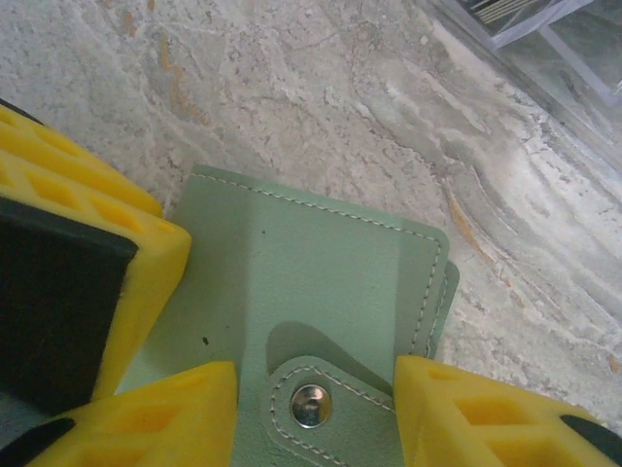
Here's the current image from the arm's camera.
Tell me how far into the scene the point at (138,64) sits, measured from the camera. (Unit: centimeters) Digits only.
12.0
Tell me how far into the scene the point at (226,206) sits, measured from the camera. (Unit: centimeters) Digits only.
10.5
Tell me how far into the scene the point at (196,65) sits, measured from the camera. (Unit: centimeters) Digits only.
11.9
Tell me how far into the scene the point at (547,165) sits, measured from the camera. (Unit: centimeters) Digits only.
11.3
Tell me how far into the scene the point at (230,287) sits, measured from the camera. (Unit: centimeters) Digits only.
10.1
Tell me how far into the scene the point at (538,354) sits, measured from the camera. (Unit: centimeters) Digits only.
10.7
